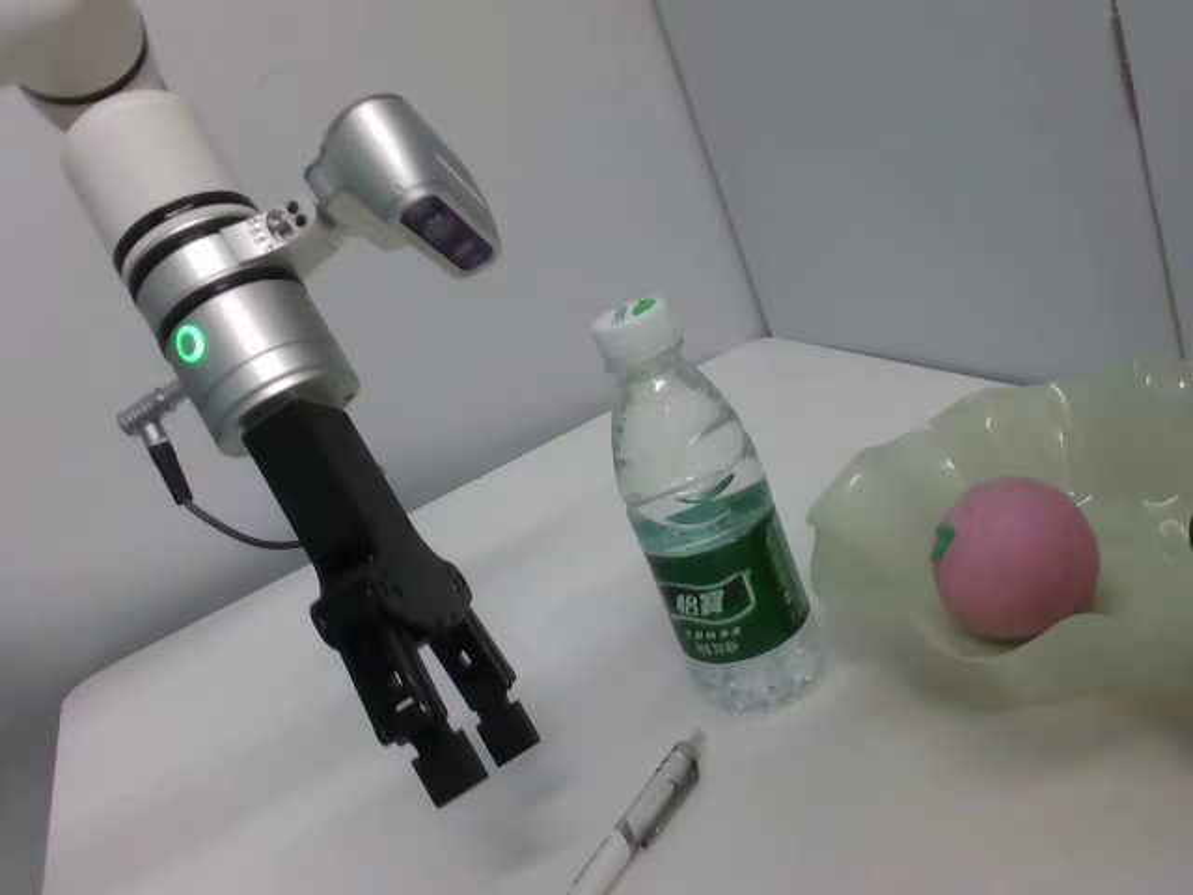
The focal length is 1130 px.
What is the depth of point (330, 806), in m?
0.534
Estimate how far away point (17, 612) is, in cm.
78.9
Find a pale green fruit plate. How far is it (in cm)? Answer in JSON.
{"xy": [1108, 437], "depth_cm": 52.1}
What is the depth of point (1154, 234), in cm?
54.6
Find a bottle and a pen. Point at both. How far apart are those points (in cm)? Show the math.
Bottle: pixel (694, 489), depth ≈ 44.6 cm
Pen: pixel (677, 774), depth ≈ 44.9 cm
Gap across the image ≈ 11.3 cm
Depth gap = 44.9 − 44.6 = 0.3 cm
Distance = √(gap across the image² + depth gap²) = √(11.3² + 0.3²) = 11.3 cm
